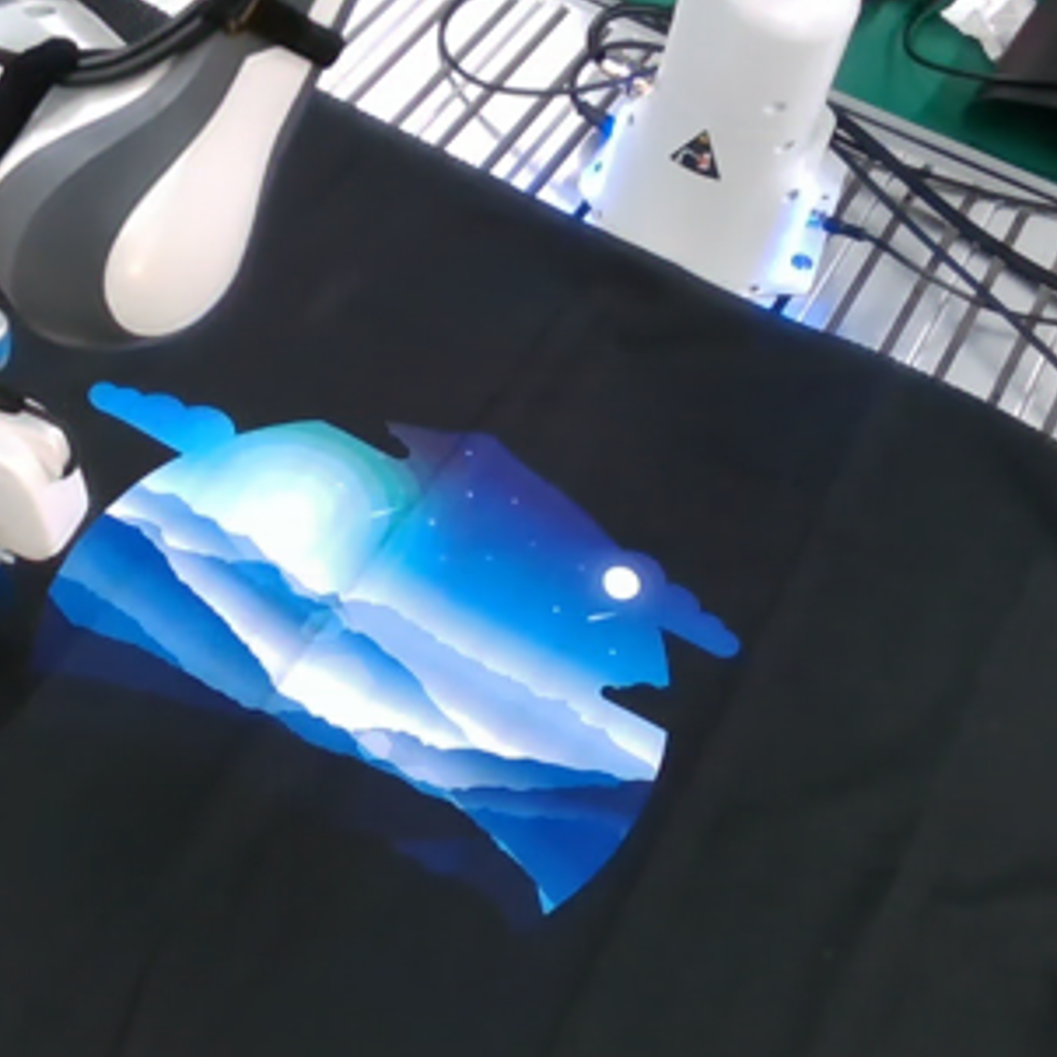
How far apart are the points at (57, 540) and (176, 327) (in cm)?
15.2
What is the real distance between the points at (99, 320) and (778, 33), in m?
0.554
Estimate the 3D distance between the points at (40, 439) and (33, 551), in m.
0.065
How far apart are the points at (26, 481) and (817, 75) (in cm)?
58.7
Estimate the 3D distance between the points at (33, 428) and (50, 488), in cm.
3.9
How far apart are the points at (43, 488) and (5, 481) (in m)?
0.021
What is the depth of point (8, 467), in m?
0.653
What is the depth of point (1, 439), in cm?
65.5
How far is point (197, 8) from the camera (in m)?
0.540
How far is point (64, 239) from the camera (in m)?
0.543
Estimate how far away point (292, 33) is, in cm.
55.4
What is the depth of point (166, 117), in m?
0.540
